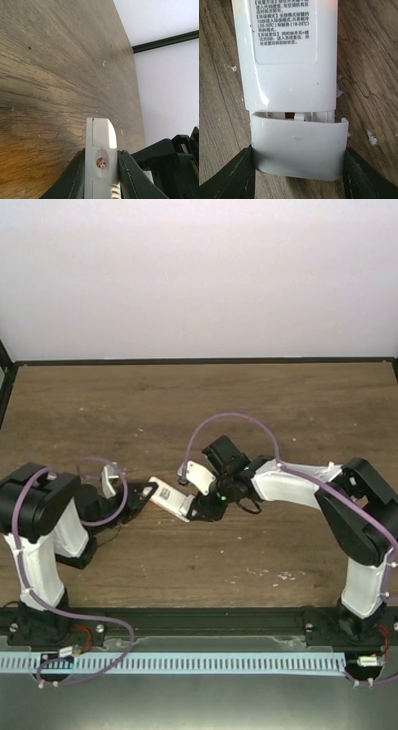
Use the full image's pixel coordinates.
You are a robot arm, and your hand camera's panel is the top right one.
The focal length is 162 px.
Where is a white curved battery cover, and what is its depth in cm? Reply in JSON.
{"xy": [298, 143], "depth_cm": 8.7}
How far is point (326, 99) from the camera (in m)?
0.084
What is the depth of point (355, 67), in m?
0.116
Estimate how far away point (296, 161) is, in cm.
8.8
